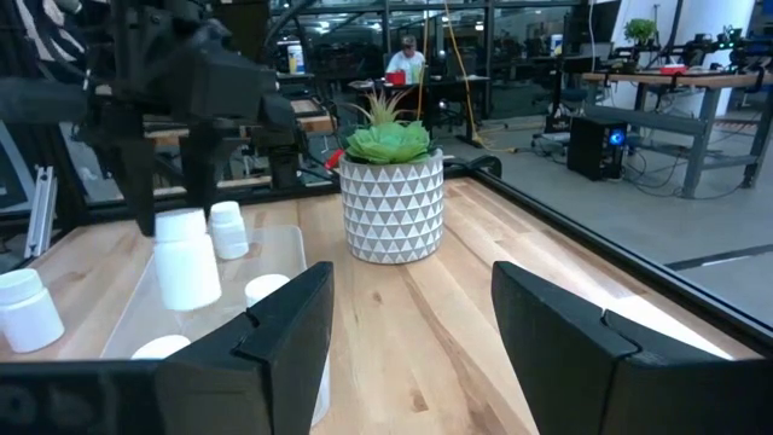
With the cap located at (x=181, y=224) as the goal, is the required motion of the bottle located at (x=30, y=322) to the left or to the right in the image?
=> right
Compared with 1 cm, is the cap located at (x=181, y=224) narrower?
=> no
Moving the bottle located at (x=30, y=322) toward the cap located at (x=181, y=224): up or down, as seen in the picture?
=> up
